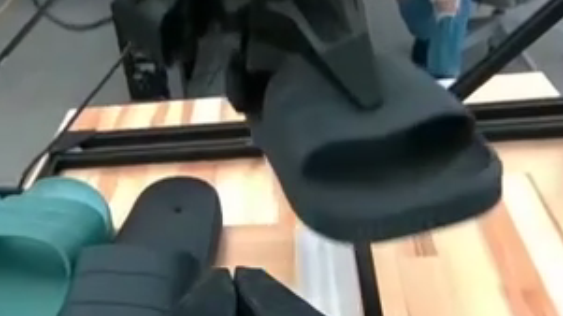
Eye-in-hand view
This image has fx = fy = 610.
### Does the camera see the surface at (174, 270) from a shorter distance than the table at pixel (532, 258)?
yes

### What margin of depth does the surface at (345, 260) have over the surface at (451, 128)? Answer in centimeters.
16.2cm

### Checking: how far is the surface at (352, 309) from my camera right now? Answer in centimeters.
43.1cm

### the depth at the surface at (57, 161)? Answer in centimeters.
87.0cm

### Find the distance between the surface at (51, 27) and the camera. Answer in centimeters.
375.2cm

